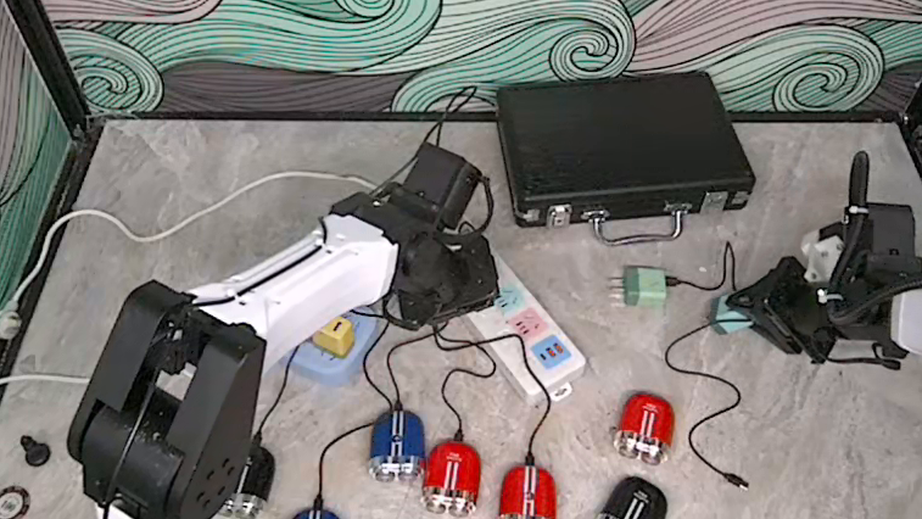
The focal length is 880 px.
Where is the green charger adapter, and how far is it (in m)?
(637, 285), 1.031 m
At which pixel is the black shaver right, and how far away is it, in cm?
(635, 512), 85.3 cm
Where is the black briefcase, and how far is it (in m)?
(626, 180), 1.071 m
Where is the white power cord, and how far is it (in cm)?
(5, 323), 105.1 cm
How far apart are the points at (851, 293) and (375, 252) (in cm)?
42.4
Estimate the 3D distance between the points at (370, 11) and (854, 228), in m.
0.64
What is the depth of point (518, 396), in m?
0.95
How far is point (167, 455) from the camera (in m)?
0.52
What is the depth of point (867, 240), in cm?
81.7
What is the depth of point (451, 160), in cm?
77.7
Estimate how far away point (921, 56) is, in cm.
120.7
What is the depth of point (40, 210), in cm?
118.5
